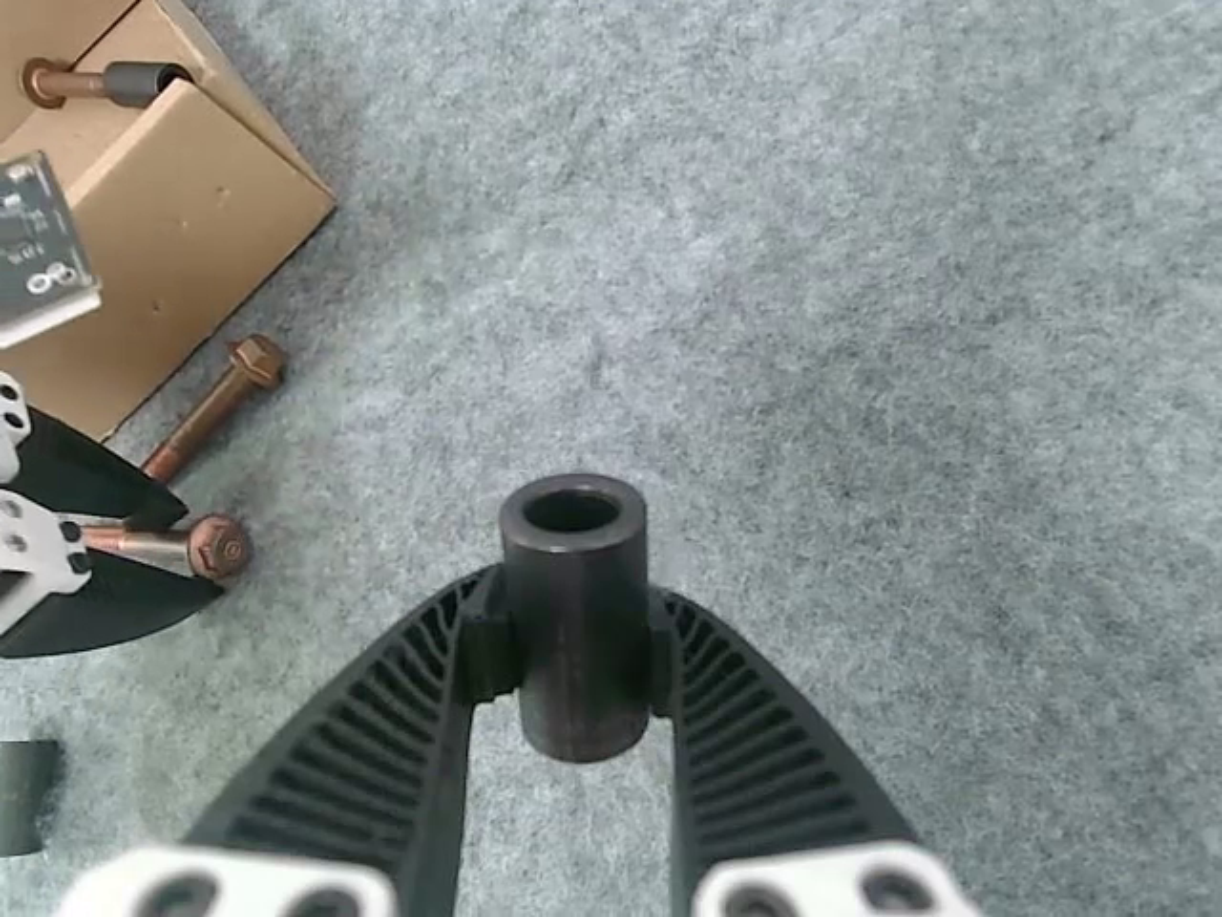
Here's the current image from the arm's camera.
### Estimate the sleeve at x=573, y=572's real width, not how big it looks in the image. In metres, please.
0.018 metres

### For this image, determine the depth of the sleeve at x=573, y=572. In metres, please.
0.110 metres

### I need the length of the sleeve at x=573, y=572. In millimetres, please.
41 millimetres

